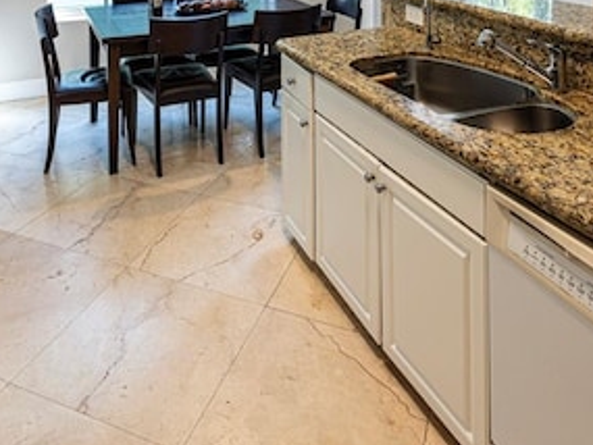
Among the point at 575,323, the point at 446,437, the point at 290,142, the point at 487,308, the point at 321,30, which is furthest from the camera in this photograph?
the point at 321,30

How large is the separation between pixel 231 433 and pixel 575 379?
1107mm

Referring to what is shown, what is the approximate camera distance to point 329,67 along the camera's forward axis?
9.29ft

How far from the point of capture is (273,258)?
3.46 meters

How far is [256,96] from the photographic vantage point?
4865 millimetres

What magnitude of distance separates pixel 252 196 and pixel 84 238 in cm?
89

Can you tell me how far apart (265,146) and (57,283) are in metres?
2.01

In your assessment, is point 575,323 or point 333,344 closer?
point 575,323

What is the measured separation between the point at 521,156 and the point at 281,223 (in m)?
2.12

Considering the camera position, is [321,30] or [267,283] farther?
[321,30]

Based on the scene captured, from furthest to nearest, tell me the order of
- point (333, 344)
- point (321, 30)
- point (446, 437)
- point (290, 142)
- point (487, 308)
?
point (321, 30), point (290, 142), point (333, 344), point (446, 437), point (487, 308)

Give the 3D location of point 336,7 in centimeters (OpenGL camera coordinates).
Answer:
(28, 149, -559)

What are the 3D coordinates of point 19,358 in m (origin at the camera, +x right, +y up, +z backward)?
(-0.90, -0.44, -2.77)

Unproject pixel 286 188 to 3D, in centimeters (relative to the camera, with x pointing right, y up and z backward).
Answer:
(-4, 15, -351)

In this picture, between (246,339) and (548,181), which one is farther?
(246,339)

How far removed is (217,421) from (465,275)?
2.94 feet

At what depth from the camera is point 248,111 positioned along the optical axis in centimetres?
591

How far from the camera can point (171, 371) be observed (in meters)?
2.68

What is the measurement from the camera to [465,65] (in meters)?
2.84

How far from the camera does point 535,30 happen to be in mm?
2498

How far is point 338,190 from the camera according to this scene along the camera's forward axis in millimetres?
2837

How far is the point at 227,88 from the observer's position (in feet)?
16.8

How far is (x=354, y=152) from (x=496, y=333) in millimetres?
945
